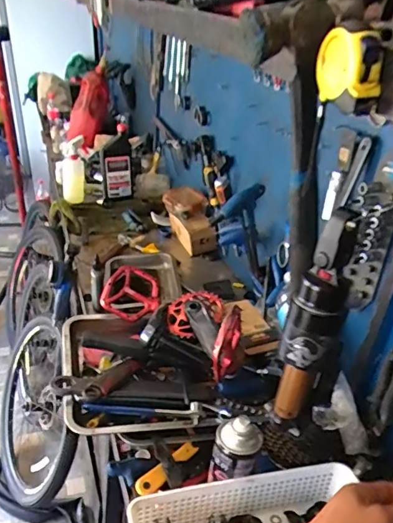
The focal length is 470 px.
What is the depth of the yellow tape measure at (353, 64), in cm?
39.7
